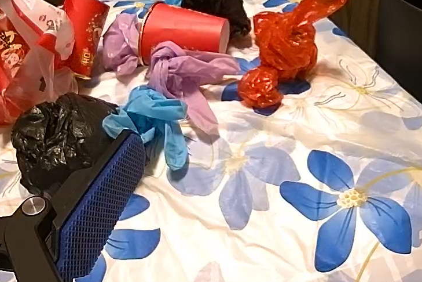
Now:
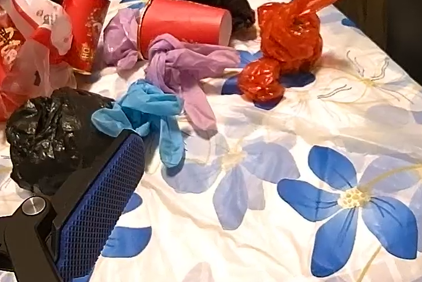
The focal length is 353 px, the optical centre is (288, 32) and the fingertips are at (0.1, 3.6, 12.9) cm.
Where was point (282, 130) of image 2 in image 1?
[282, 135]
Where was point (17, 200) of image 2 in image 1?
[19, 202]
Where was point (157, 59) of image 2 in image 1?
[159, 66]
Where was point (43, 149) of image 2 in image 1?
[55, 156]
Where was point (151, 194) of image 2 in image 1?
[159, 197]
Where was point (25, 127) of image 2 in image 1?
[34, 133]
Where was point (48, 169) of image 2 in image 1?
[60, 175]
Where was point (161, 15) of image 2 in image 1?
[163, 23]
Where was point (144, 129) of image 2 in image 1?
[149, 134]
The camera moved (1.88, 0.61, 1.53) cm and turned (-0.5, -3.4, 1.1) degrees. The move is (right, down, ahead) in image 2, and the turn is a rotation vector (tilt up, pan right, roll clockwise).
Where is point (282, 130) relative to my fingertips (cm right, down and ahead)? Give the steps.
Same point in image 1: (282, 135)
Lens distortion: small
Corrected for the turn = (282, 135) rotated by (0.5, 3.4, -1.1) degrees = (305, 132)
Disparity in x = 305 - 282 = 23 px
Pixels from centre = 305 - 288 = 17 px
Depth = (focal length * move right - pixels from centre * move ahead) / disparity = (353 * 1.88 - 17 * 1.53) / 23 = (663.64 - 26.01) / 23 = 637.63 / 23 = 27.7 cm
Right of the camera = (x - centre x) * depth / focal length = (282 - 288) * 27.7 / 353 = -0.5 cm
Down from the camera = (y - centre y) * depth / focal length = (130 - 32) * 27.7 / 353 = 7.7 cm
Offset = (right, down, depth) - fingertips = (-0.5, 7.7, 27.7) - (0.1, 3.6, 12.9) = (-0.6, 4.1, 14.8) cm
If I closed now, would that point be between the fingertips? no
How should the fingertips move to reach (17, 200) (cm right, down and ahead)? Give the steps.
Same point in image 1: (19, 202)
Lens distortion: too large to triangulate
Depth by eye ~ 19.9 cm
Right of the camera ~ -22.2 cm
Down from the camera ~ 13.7 cm
Offset = (right, down, depth) - fingertips = (-22.2, 13.7, 19.9) - (0.1, 3.6, 12.9) = (-22.3, 10.1, 7.0) cm
If I closed now, would that point be between the fingertips? no
